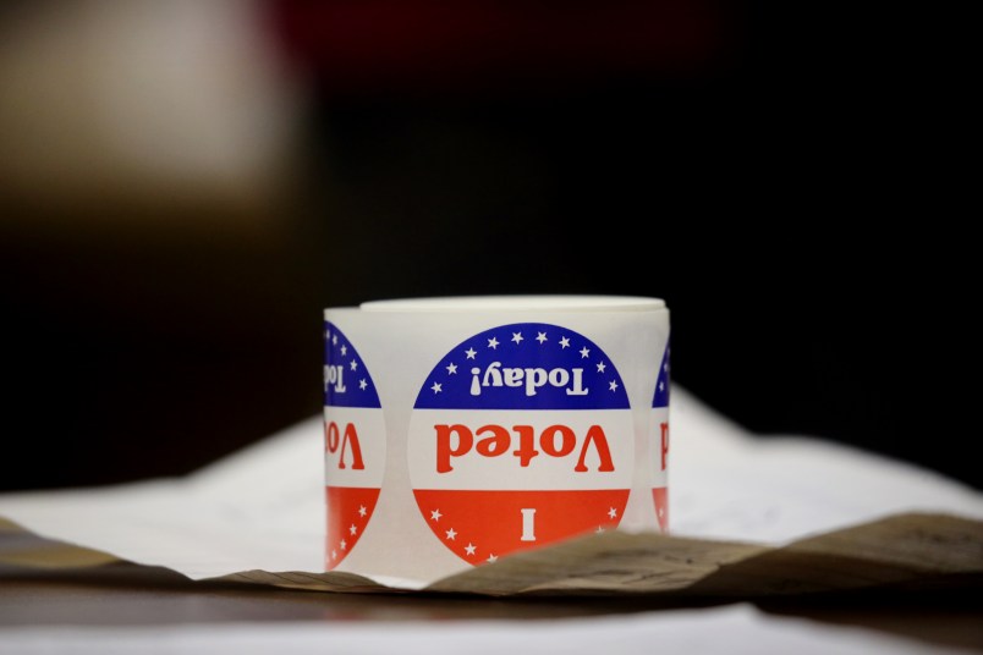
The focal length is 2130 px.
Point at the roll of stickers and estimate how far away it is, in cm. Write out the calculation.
Position in the image: (490, 428)
Opposite edges: (324, 469), (666, 386)
Size in the image = sqrt((666 - 324)**2 + (469 - 386)**2) = 352 px
Physical size ~ 7.4 cm
Distance from the camera = focal length * physical size / size in the image = 2130 * 7.4 / 352 = 44.8 cm
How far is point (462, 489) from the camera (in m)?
0.444
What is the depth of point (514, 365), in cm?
44.4
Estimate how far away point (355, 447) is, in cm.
45.7
